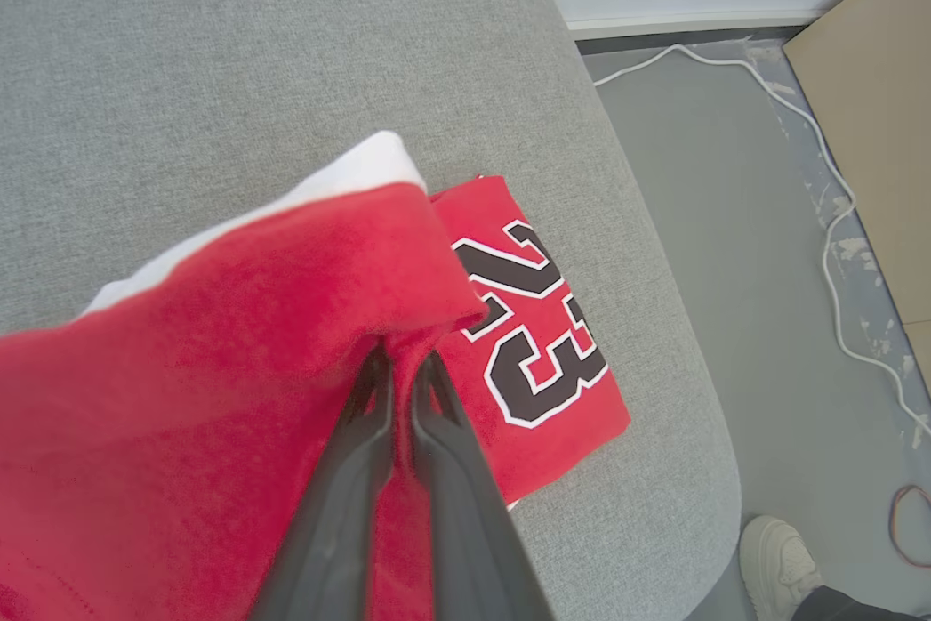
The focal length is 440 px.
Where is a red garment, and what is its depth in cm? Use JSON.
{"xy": [84, 455], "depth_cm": 13.7}
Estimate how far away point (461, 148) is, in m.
0.233
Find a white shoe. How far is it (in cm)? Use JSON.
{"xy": [775, 561], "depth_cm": 62.3}
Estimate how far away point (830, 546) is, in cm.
67.2
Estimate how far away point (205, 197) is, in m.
0.193
